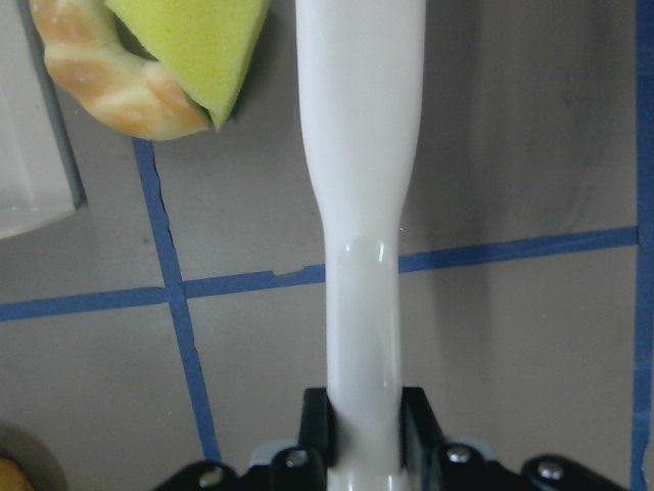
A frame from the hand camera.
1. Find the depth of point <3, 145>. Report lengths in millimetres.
236 millimetres
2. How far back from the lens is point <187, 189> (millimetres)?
240 millimetres
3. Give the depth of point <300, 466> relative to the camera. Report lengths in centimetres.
10.9 centimetres
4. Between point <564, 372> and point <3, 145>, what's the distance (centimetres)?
31.6 centimetres
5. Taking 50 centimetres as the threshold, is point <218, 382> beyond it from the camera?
no
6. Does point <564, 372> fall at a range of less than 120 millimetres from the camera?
no
